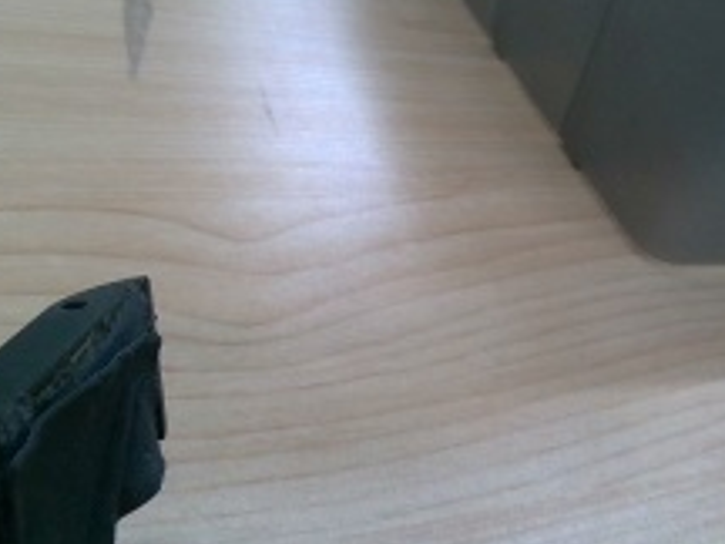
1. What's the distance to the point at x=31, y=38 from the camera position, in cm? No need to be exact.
It's about 21 cm away.
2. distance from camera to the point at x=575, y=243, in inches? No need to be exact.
Roughly 7 in.
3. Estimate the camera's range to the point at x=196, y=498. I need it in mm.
Looks like 121 mm.
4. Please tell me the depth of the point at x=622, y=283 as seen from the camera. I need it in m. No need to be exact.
It's roughly 0.18 m from the lens.
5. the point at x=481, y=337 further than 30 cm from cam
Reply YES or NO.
NO
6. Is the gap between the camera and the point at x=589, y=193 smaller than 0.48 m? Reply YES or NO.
YES
